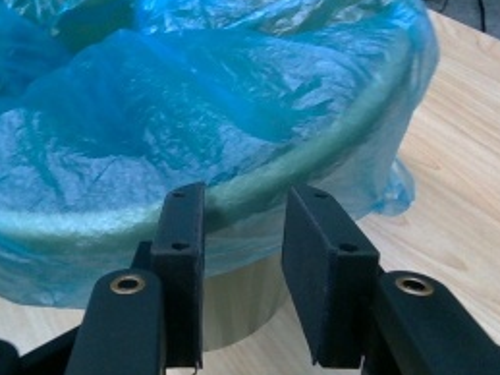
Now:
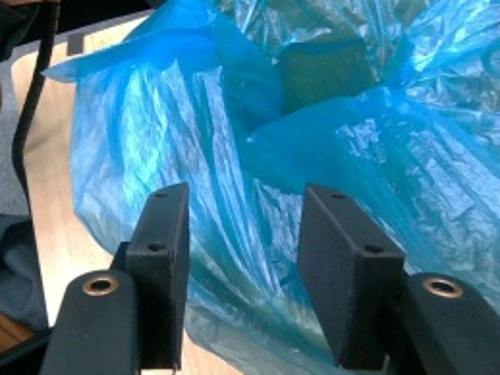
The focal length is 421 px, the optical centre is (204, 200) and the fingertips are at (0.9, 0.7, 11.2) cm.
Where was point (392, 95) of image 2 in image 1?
[125, 35]
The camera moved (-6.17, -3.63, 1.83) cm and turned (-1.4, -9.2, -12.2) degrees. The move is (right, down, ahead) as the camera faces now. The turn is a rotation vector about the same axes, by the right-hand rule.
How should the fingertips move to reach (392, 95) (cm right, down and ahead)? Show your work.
Same point in image 1: (125, 35)
Lens distortion: small
Without the rotation = (125, 35) rotated by (1.4, 9.2, 12.2) degrees = (230, 19)
Parallax in x = 230 - 392 = -162 px
Pixels from centre = 230 - 204 = 26 px
Depth = (focal length · move right - pixels from centre · move ahead) / parallax = (421 · (-6.17) - 26 · 1.83) / (-162) = (-2597.57 - 47.58) / (-162) = -2645.15 / (-162) = 16.3 cm
Right of the camera = (x - centre x) · depth / focal length = (392 - 204) · 16.3 / 421 = 7.3 cm
Down from the camera = (y - centre y) · depth / focal length = (95 - 200) · 16.3 / 421 = -4.1 cm
Offset = (right, down, depth) - fingertips = (7.3, -4.1, 16.3) - (0.9, 0.7, 11.2) = (6.4, -4.8, 5.1) cm
Between the fingers? no
